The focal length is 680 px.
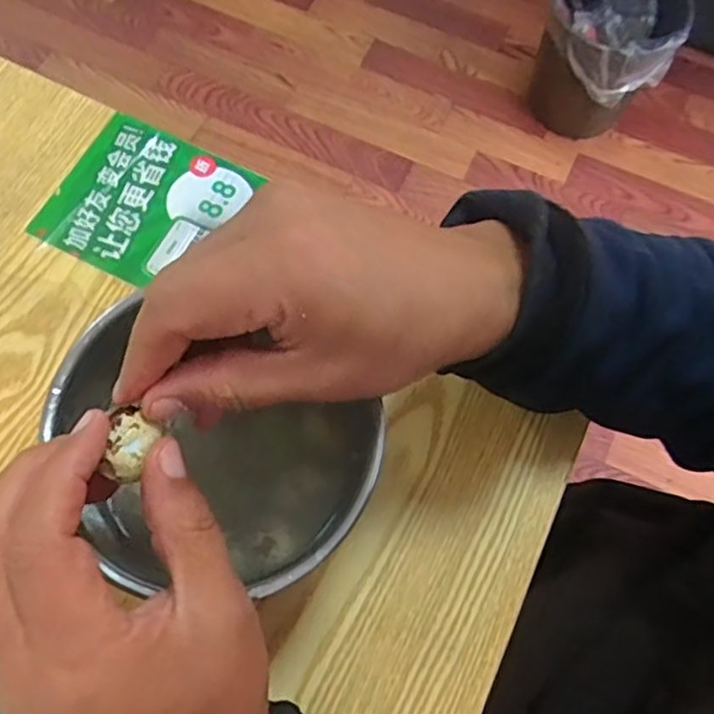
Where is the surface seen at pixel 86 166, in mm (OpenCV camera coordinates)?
(-168, -119, 421)

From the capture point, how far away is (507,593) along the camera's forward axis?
350 mm

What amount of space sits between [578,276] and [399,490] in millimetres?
154

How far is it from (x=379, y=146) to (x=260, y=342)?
1187 mm

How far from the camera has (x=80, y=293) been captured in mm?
394

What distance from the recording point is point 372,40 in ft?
4.600

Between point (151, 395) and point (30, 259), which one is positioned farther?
point (30, 259)

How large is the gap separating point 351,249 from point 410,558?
0.194 metres

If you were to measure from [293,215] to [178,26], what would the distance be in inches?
53.37

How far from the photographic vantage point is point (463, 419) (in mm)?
383

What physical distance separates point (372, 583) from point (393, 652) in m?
0.033

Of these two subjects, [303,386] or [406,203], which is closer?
[303,386]

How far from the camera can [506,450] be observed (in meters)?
0.376

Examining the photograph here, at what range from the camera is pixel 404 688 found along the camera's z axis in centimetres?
33.3

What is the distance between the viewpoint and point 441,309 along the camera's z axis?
242mm

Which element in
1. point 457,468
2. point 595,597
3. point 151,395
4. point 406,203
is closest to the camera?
point 151,395

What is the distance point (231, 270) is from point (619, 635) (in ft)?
1.012

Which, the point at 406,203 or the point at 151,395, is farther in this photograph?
the point at 406,203

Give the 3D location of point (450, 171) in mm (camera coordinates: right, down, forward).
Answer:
(182, -361, 1316)

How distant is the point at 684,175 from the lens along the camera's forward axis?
1.365 m

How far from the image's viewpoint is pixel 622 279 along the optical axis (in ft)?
0.936

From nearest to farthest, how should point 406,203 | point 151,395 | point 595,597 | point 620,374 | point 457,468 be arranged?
1. point 151,395
2. point 620,374
3. point 457,468
4. point 595,597
5. point 406,203

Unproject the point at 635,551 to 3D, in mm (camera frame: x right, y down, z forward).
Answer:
(183, 128, 451)
